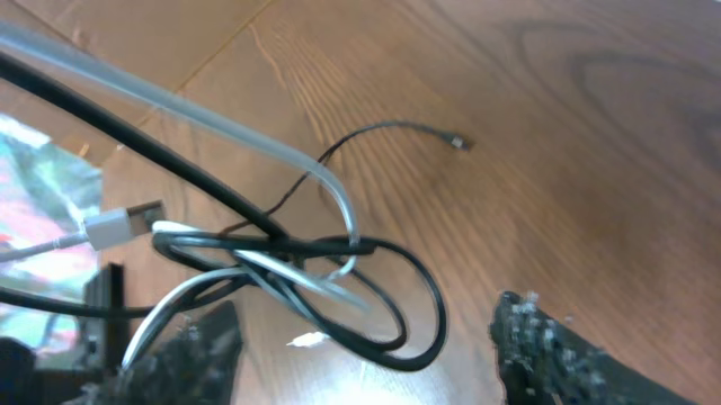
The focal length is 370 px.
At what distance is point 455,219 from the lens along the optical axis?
0.334 m

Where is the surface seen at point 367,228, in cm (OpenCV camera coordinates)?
(1.1, 2.9, 37.8)

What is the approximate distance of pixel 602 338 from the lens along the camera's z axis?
243 mm

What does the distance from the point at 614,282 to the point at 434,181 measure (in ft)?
0.556

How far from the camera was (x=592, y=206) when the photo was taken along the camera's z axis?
0.282 meters

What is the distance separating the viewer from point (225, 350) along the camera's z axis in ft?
0.265

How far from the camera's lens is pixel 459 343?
0.286m

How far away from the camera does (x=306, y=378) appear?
33.8 centimetres

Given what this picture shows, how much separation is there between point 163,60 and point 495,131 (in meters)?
0.697

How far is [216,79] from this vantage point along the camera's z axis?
0.714 meters

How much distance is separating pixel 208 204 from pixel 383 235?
0.303 meters

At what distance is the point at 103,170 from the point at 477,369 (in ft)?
2.826

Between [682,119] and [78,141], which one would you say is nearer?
[682,119]

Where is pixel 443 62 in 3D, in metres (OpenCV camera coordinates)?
(0.102, -0.163, 0.430)

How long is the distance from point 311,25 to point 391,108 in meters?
0.292

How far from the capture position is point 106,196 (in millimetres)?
735

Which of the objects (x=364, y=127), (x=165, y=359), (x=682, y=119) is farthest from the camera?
(x=364, y=127)

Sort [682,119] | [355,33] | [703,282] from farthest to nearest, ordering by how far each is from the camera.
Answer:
[355,33]
[682,119]
[703,282]

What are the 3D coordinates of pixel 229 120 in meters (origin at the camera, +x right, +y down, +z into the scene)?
(-0.214, -0.134, 0.610)

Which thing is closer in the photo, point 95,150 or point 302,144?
point 302,144

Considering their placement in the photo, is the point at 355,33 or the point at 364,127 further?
the point at 355,33

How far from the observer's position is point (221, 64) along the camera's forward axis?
735mm

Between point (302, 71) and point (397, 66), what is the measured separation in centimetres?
17.6
